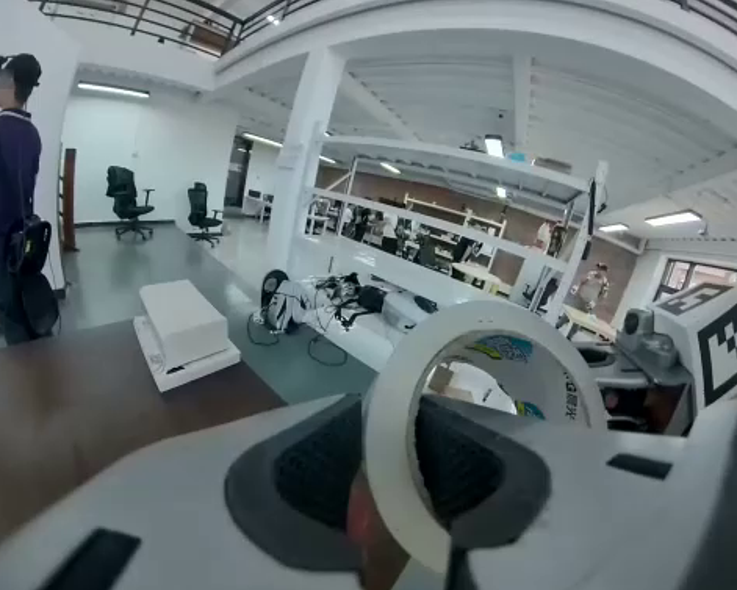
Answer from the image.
In the real scene, the spot at [560, 132] and the spot at [212, 115] are separated by 5.8 m, point to point.
In the comparison between the spot at [212, 115] and the spot at [560, 132], the closer to the camera is the spot at [560, 132].
From the lens, the spot at [208, 412] is about 0.4 m away.
The spot at [503, 111] is at a depth of 2.0 m.
The spot at [254, 154] is farther from the camera than the spot at [310, 384] by 3.7 m.
The spot at [512, 276] is at a depth of 5.6 m.
As the crow flies, the spot at [310, 384] to the spot at [512, 276] is 5.9 m.
